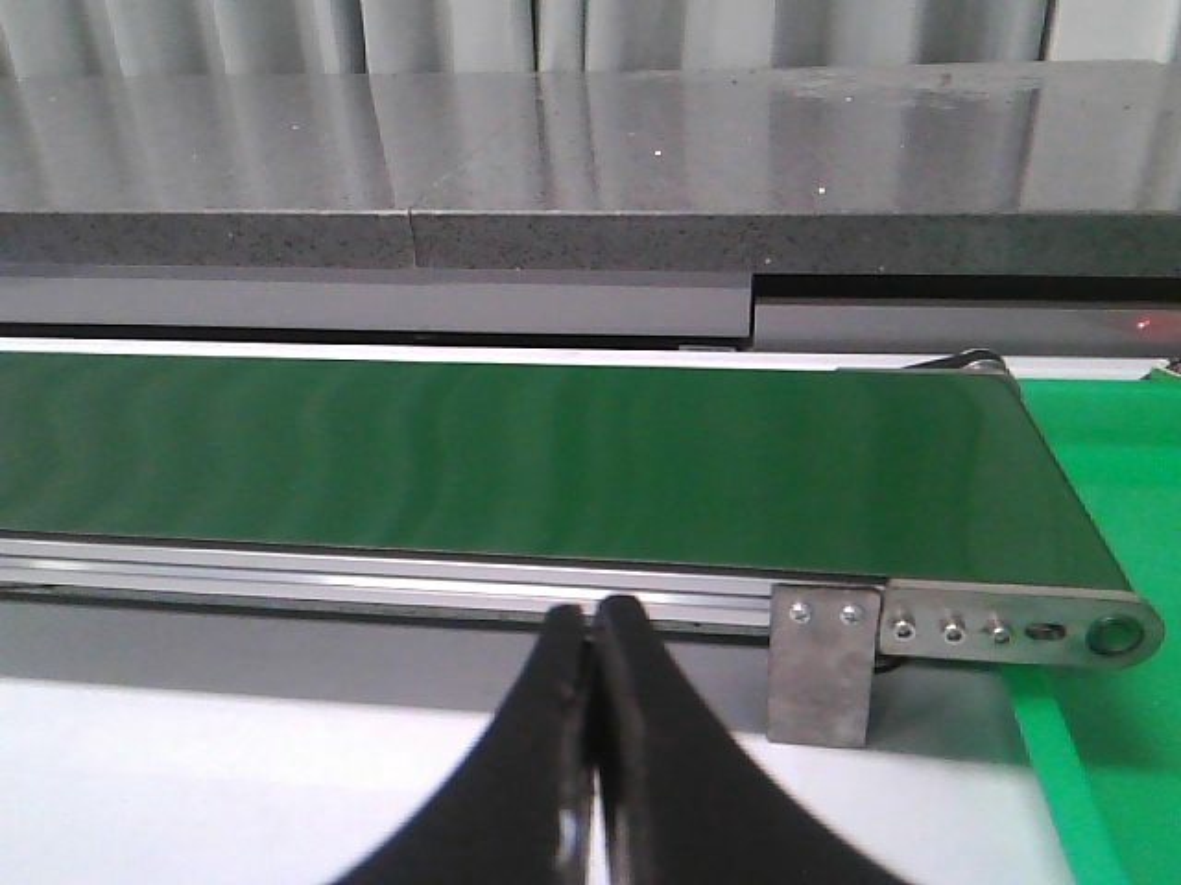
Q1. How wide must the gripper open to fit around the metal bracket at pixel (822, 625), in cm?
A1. 3.3cm

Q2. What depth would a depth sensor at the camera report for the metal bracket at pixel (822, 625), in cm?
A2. 29.0cm

